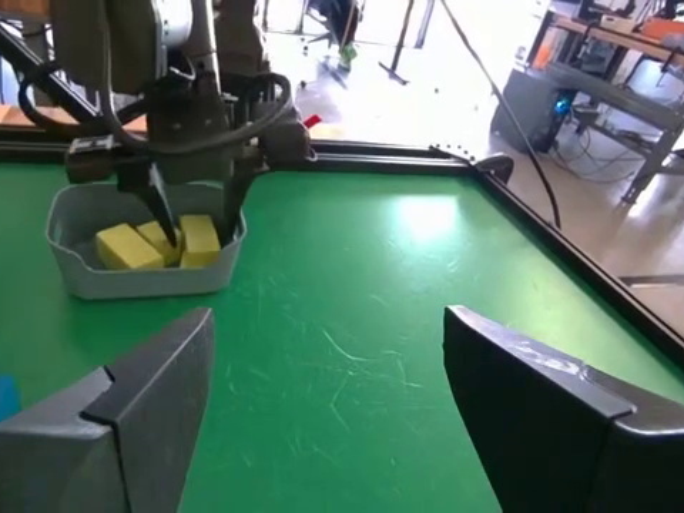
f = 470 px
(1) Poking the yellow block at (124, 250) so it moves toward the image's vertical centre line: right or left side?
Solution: Left
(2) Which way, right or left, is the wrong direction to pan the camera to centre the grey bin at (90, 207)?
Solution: Right
